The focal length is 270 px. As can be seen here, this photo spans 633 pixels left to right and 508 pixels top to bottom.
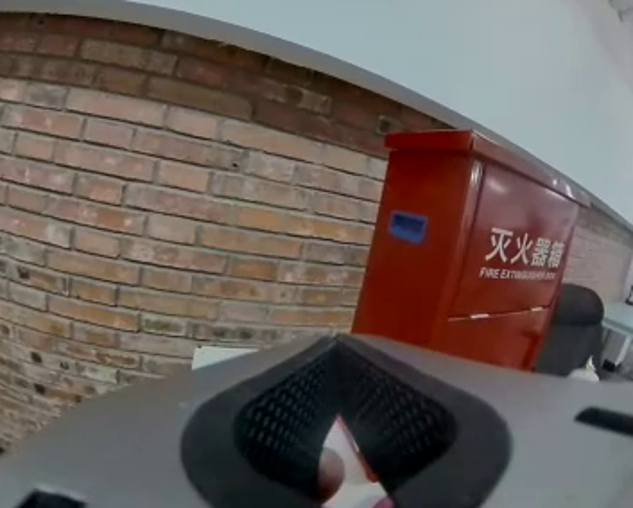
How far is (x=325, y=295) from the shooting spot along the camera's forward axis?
28.26 inches

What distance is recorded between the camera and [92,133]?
1.461ft

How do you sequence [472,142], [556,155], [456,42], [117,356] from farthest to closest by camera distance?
1. [556,155]
2. [117,356]
3. [456,42]
4. [472,142]

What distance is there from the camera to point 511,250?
316mm

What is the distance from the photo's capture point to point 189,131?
508 millimetres

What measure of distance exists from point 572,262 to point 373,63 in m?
1.630

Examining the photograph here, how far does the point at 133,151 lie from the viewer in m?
0.486

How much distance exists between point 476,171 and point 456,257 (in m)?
0.102

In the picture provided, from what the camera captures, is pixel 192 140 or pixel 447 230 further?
pixel 192 140

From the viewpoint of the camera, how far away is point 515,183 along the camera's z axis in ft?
0.936

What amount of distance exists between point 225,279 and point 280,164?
29.9cm

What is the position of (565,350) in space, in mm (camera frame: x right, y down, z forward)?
(1040, 465, 881)

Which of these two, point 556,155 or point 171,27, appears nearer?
point 171,27

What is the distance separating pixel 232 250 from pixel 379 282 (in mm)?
353

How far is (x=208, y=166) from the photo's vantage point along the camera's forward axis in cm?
54.2

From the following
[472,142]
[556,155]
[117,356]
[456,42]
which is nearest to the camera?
[472,142]

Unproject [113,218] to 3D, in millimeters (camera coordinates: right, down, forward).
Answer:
(-445, -62, 513)

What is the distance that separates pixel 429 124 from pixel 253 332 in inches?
29.43

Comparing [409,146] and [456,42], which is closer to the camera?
[409,146]

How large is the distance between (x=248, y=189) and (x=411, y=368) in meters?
0.562

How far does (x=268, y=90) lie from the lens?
525 millimetres

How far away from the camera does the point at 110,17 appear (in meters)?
0.329

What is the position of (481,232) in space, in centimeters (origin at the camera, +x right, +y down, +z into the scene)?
(19.7, -2.0, 28.9)
